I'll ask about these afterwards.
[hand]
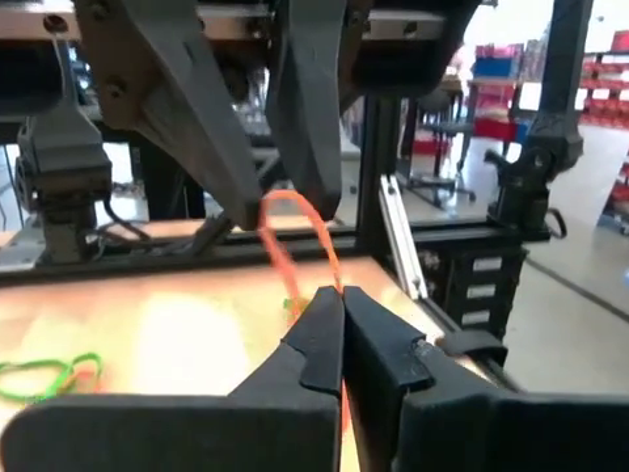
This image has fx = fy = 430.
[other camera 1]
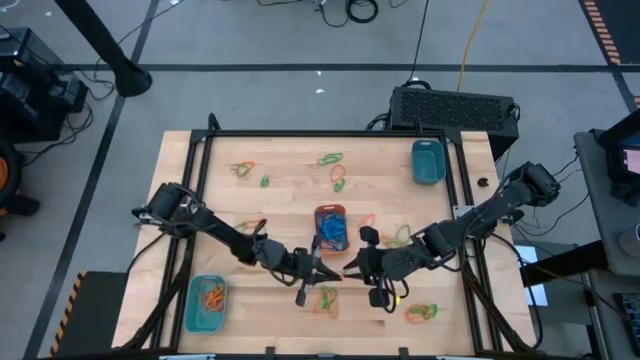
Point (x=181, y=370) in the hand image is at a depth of 13.2 in.
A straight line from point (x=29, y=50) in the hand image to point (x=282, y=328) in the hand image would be 12.1 in long.
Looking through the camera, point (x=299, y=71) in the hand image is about 4.4 in away.
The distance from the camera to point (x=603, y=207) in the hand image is 125.1 in.
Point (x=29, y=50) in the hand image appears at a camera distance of 5.3 in.
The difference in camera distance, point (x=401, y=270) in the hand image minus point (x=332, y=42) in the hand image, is 14.2 in.
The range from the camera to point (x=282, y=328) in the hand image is 15.6 in.
